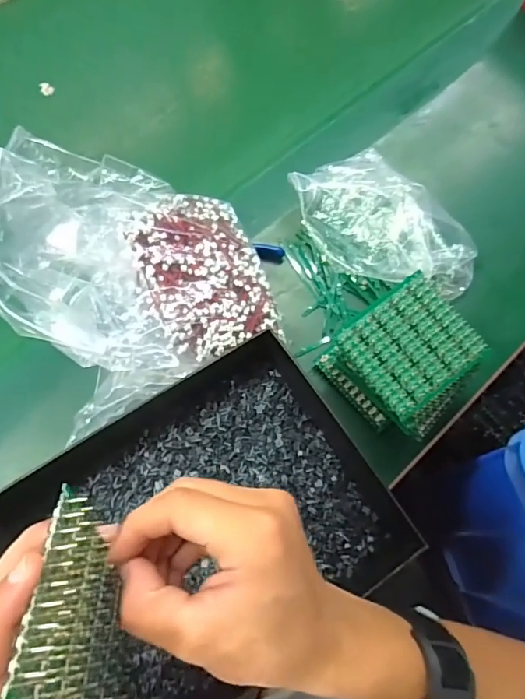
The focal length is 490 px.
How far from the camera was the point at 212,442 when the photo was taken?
372 millimetres

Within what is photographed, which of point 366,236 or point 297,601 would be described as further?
point 366,236

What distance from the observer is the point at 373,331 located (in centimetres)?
37.0

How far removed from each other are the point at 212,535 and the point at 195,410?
178 millimetres

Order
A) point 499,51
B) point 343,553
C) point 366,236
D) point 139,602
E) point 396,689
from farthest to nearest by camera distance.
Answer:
point 499,51
point 366,236
point 343,553
point 396,689
point 139,602

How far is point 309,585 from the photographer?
0.717ft

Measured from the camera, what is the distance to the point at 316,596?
220 mm

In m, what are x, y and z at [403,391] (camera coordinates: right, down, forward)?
(0.104, 0.031, 0.358)

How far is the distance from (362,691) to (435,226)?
15.44 inches

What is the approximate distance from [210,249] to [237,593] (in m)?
0.262

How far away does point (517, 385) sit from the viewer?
78.8 cm

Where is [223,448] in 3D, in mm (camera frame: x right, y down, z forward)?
(-30, 76, 372)

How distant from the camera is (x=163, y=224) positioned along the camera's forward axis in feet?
1.245

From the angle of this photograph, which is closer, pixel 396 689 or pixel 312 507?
pixel 396 689

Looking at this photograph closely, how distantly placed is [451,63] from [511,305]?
0.302 meters

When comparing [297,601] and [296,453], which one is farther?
[296,453]

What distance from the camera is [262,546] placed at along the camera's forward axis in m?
0.202

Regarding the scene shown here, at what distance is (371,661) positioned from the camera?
23.0 cm

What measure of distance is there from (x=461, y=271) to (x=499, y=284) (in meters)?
0.060

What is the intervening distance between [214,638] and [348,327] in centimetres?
23.6

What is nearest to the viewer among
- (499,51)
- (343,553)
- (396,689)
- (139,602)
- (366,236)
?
(139,602)

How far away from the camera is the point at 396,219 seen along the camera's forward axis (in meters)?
0.465

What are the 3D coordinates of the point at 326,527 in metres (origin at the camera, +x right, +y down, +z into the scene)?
(0.048, 0.132, 0.361)
